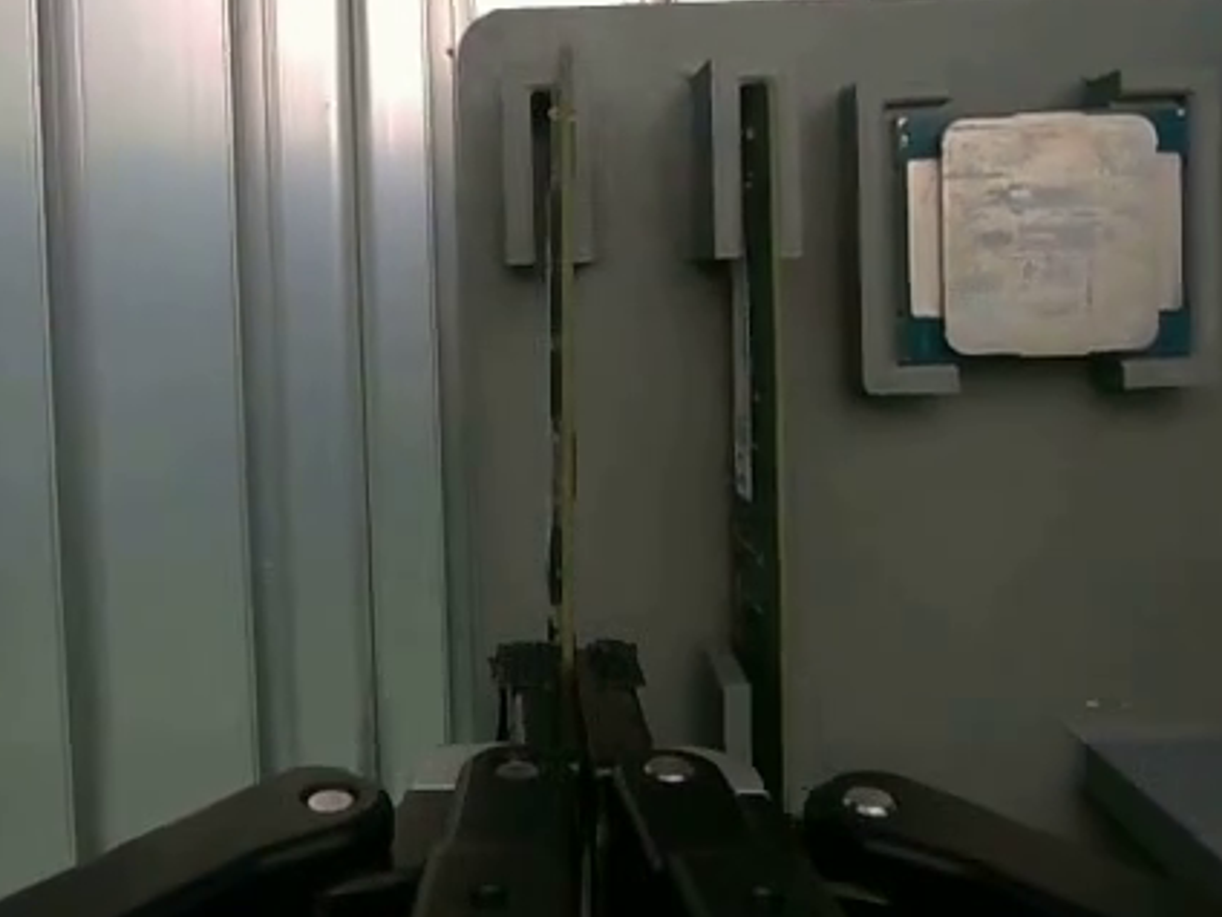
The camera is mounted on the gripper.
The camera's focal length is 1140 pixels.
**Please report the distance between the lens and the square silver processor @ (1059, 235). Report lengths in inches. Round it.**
8 in.

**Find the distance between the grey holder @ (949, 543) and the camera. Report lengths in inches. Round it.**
Looks like 9 in.

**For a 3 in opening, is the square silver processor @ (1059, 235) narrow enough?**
Yep.

